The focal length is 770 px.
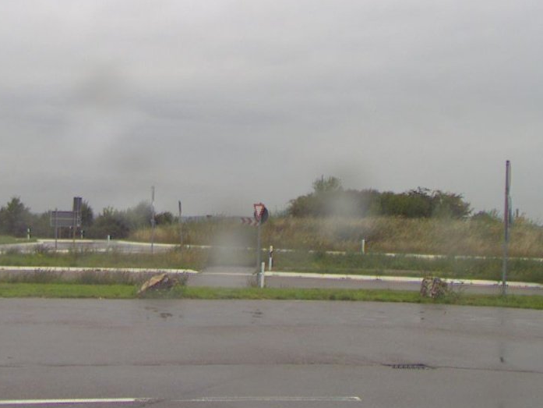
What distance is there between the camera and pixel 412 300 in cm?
1543

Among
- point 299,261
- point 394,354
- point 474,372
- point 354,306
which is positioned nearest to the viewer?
point 474,372

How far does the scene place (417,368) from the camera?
27.9 feet

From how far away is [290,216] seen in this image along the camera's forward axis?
6191cm

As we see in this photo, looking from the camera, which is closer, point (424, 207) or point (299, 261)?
point (299, 261)

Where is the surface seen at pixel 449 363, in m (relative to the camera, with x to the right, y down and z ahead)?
(1.92, 1.70, 9.02)

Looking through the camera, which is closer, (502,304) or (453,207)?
(502,304)

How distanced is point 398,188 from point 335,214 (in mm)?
9177

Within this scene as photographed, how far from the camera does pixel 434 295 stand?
16.4m

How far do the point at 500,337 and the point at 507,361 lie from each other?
6.37 ft

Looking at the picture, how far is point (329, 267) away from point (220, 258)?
6.42 metres

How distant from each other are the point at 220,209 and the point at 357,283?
49.8m

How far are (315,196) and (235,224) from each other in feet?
53.0

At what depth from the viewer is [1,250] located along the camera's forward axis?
35438mm

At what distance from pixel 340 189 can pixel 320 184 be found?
5304mm

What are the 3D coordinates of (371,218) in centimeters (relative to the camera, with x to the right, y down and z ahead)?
(741, 111, 6175)

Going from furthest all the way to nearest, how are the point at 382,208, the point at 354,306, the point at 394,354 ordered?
the point at 382,208
the point at 354,306
the point at 394,354

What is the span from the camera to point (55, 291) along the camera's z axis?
14320mm

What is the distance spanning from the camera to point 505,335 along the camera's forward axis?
11394mm

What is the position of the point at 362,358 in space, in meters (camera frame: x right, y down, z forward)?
(1.02, 1.72, 9.19)

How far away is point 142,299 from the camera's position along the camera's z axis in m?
15.1

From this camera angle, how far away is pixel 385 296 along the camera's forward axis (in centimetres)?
1563

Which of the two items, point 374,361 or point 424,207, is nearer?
point 374,361
